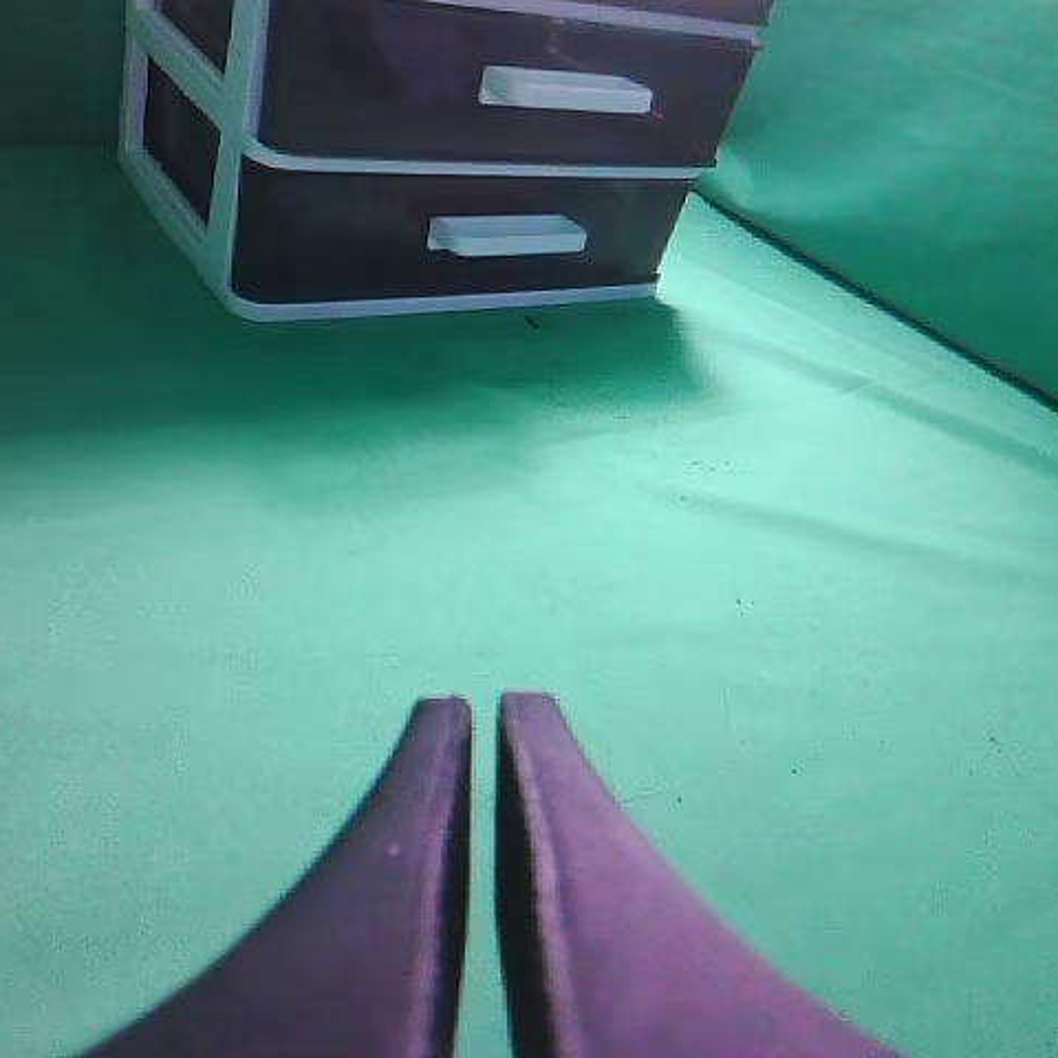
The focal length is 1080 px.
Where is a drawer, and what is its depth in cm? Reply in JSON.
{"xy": [322, 236], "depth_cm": 62.6}
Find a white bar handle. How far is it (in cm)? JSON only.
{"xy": [508, 87], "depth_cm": 59.7}
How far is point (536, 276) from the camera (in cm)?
73.3
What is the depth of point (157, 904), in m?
0.335
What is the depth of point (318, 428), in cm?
56.0
